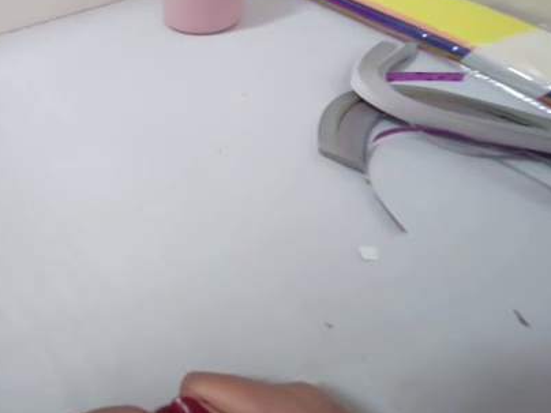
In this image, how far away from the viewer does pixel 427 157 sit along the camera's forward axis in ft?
1.183

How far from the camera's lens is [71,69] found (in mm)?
347

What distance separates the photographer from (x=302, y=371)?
0.278 meters

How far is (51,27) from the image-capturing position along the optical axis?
1.239 feet

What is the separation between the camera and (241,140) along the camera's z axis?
34.1 cm

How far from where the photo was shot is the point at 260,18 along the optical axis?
1.404ft

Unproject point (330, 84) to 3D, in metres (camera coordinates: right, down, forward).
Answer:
(0.050, -0.134, 0.395)

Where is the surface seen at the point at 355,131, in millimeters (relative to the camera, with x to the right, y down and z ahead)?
(56, -71, 353)

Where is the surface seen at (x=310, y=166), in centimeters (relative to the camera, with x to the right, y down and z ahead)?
(2.4, -3.7, 34.0)

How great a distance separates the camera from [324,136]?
347 millimetres

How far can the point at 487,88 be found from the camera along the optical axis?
40.4cm

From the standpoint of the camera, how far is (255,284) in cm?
29.1
